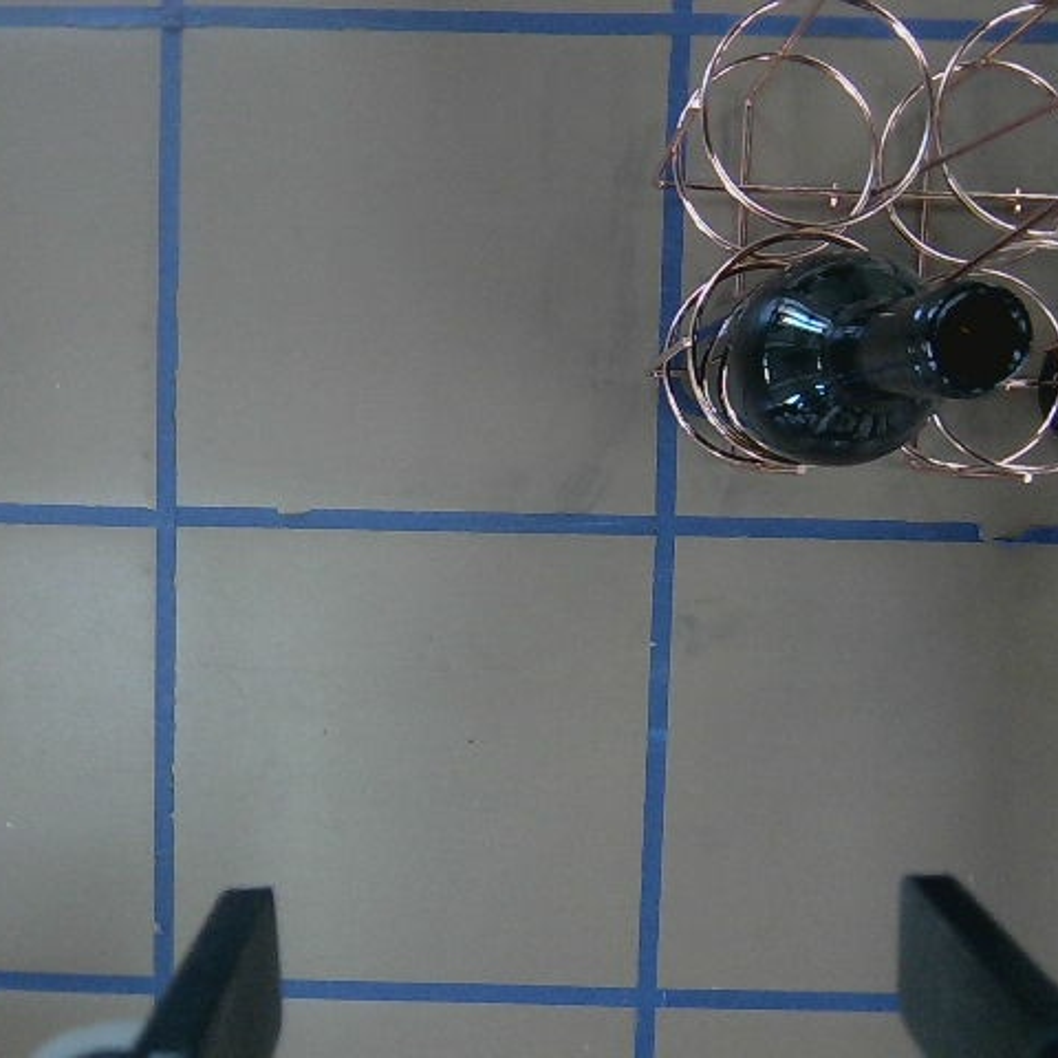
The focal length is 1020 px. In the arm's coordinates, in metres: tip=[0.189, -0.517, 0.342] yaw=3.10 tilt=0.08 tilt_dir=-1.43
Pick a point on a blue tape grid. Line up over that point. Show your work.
Blue tape grid: at (391, 990)
Where the gripper would land: (543, 639)
Offset right in the image ≈ -0.079 m
Offset up in the image ≈ -0.179 m
Image right, in the arm's axes = (cos(yaw), sin(yaw)) = (cos(3.10), sin(3.10)) = (-0.999, 0.042)
Image up, in the arm's axes = (-sin(yaw), cos(yaw)) = (-0.042, -0.999)
Move = offset right × image right + offset up × image up = -0.079 × (-0.999, 0.042) + (-0.179) × (-0.042, -0.999) = (0.086, 0.176) m
Target = tip + move = (0.189, -0.517) + (0.086, 0.176) = (0.275, -0.341) m
Length of the move = √(0.086² + 0.176²) = 0.196 m
Lined up before the move (within 0.02 m)? 0.196 ≥ 0.02, so no
